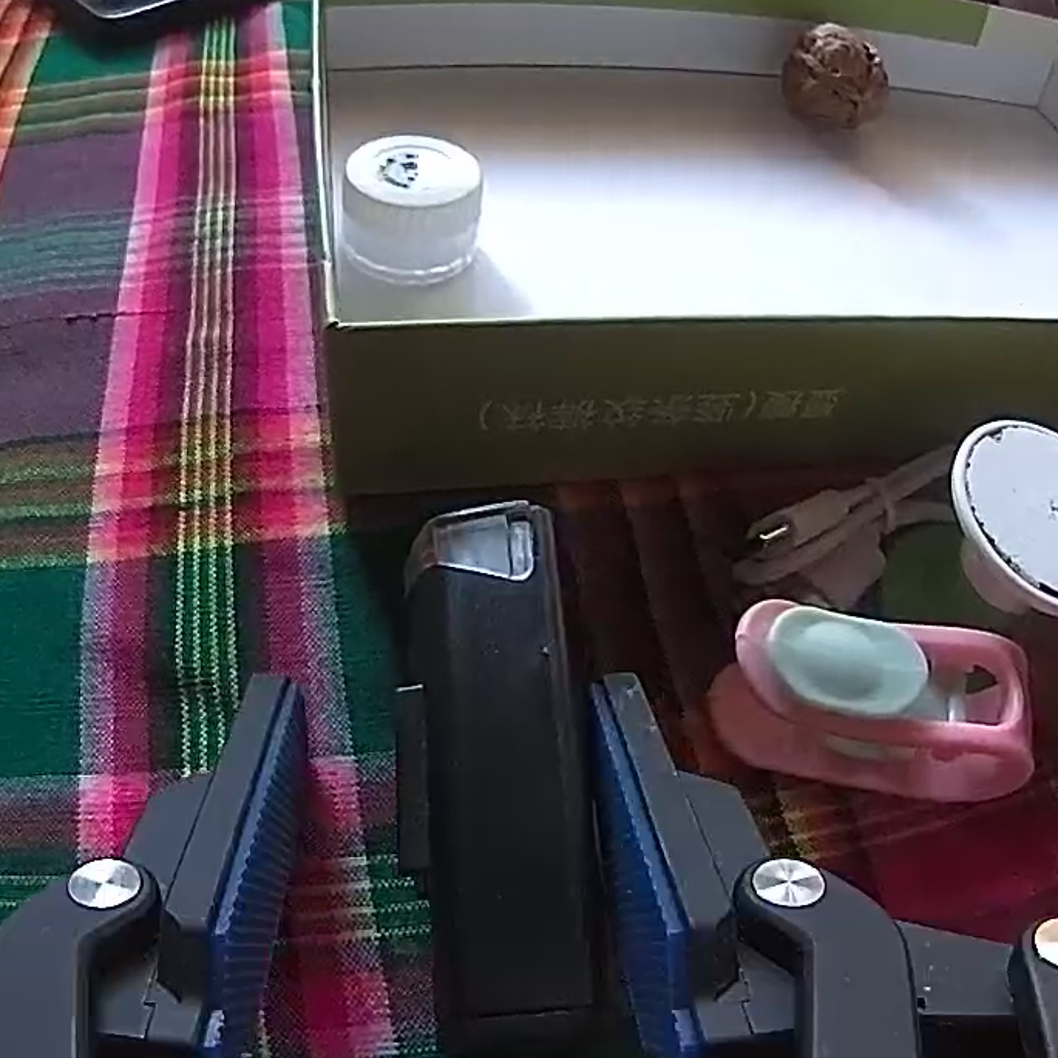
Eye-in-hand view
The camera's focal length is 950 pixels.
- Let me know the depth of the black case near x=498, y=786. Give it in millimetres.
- 104mm
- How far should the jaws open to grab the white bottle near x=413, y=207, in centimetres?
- 2.7cm
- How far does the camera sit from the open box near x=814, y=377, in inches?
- 5.5in
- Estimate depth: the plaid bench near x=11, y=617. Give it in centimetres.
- 13.6cm
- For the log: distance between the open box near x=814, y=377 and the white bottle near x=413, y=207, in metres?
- 0.077m
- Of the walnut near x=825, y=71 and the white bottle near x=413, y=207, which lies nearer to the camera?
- the white bottle
